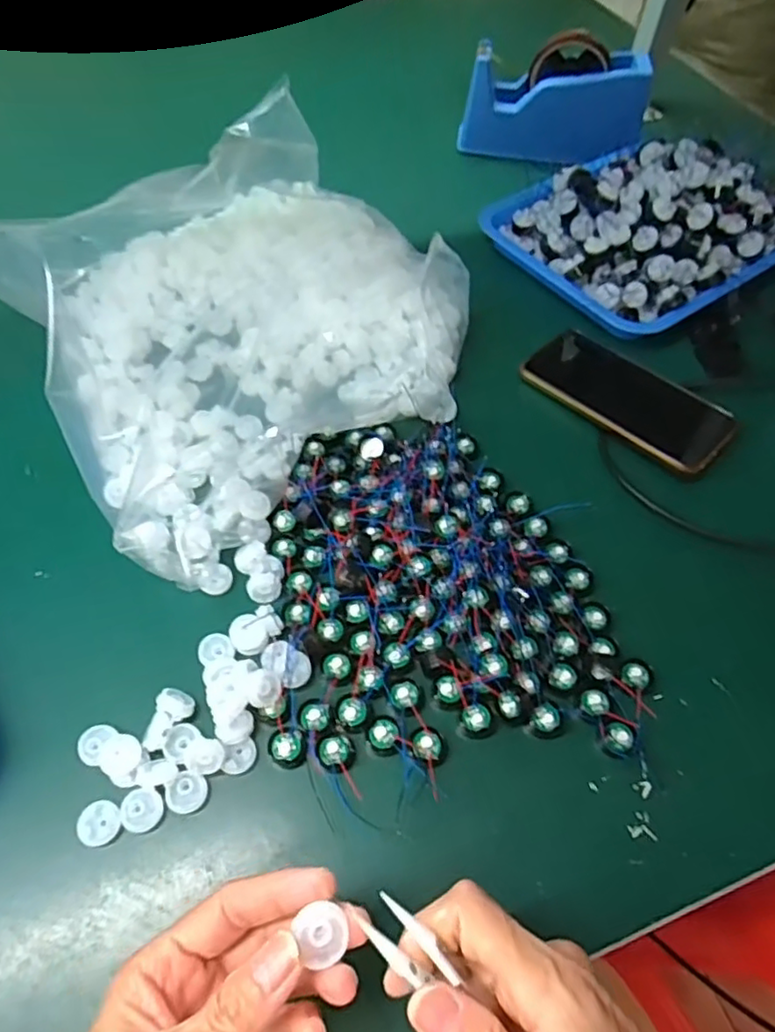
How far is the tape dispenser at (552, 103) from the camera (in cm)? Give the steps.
Edge pixels: (466, 99), (644, 112)
True span ≈ 19.6 cm
Span in the image = sqrt((644 - 466)^2 + (112 - 99)^2) = 178 px
Focal length ≈ 620 px
Depth = focal length * true span / span in the image = 620 * 19.6 / 178 = 68.3 cm
